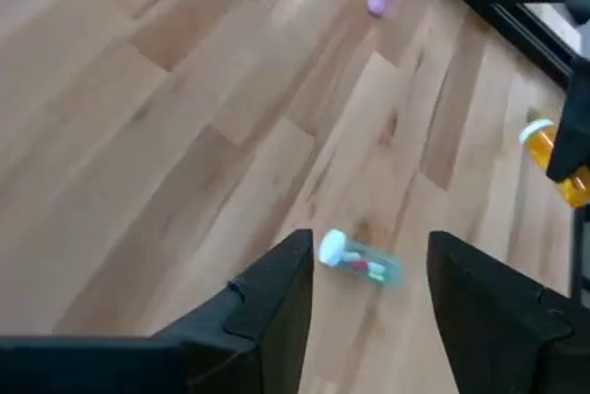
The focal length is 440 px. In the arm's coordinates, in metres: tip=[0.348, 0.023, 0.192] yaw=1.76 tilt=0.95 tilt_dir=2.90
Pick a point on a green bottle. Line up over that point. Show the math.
Green bottle: at (357, 261)
Where the gripper would land: (186, 343)
Gap right in the image: about 0.116 m
Gap up in the image: about 0.066 m
Image right, in the arm's axes = (cos(yaw), sin(yaw)) = (cos(1.76), sin(1.76)) = (-0.188, 0.982)
Image up, in the arm's axes = (-sin(yaw), cos(yaw)) = (-0.982, -0.188)
Move = gap right * image right + gap up * image up = 0.116 * (-0.188, 0.982) + 0.066 * (-0.982, -0.188) = (-0.087, 0.102) m
Goal = tip + move = (0.348, 0.023) + (-0.087, 0.102) = (0.261, 0.125) m
Distance to move = sqrt((-0.087)^2 + 0.102^2) = 0.134 m
Lined up already (within 0.02 m)? 0.134 >= 0.02, so no
